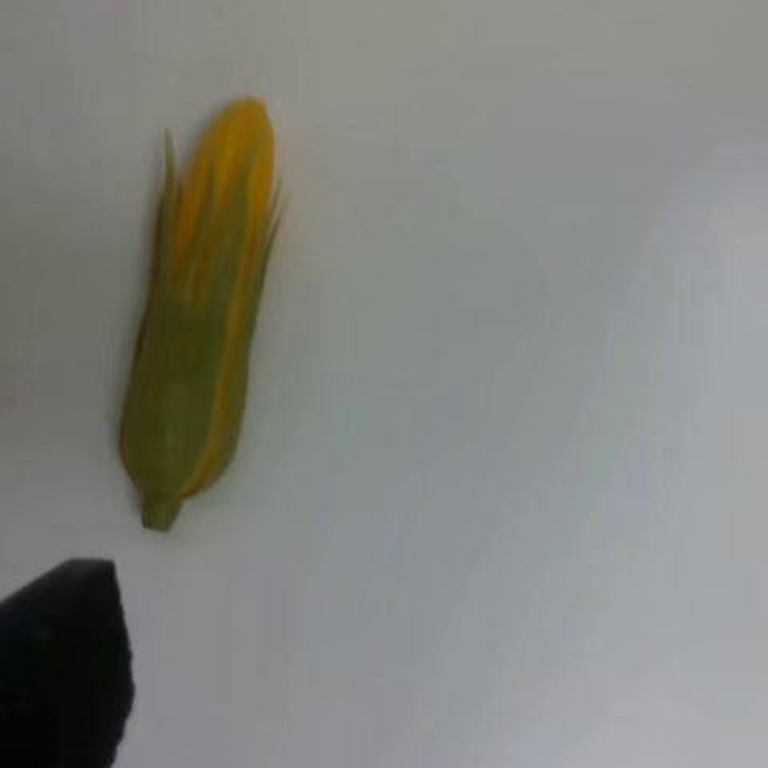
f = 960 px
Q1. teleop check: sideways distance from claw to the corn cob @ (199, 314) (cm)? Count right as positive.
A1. -14

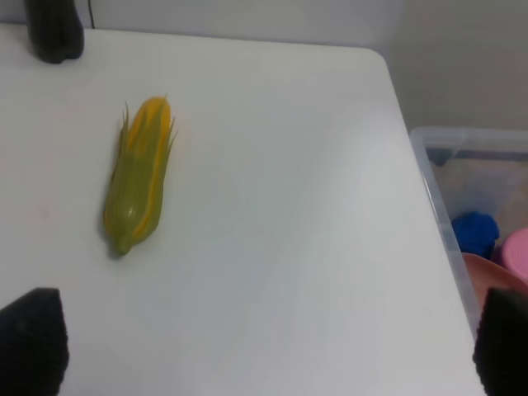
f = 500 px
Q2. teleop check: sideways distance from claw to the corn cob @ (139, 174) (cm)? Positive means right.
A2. -12

